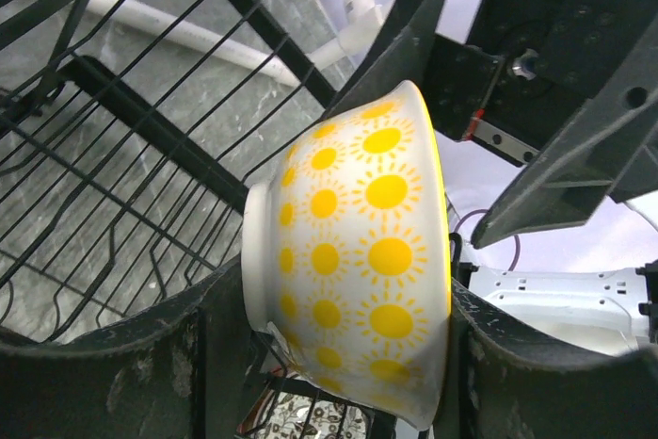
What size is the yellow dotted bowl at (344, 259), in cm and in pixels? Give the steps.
Actual size ≈ 8.5 cm
Edges: (335, 117), (355, 401)
Apparent size = √((355 − 335)² + (401 − 117)²) = 285 px
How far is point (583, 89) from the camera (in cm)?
18.4
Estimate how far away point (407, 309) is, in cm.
9.7
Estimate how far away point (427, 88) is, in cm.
23.5
